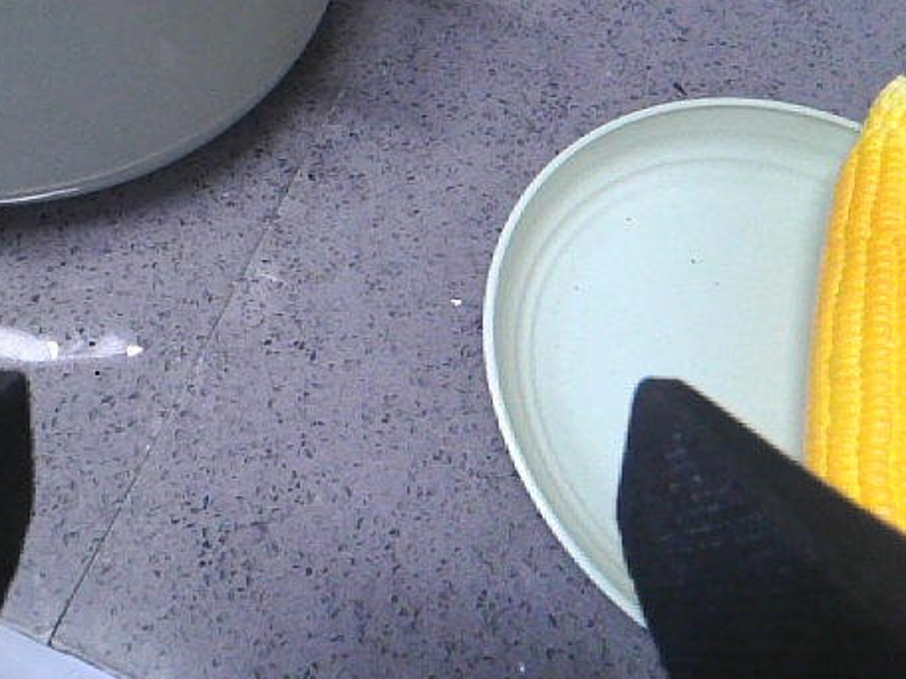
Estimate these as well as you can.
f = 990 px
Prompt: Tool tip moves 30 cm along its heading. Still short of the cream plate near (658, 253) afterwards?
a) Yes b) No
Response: b) No

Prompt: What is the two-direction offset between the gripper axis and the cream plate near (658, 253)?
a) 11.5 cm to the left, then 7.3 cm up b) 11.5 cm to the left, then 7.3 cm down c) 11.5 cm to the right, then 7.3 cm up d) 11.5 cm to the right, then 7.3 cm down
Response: d) 11.5 cm to the right, then 7.3 cm down

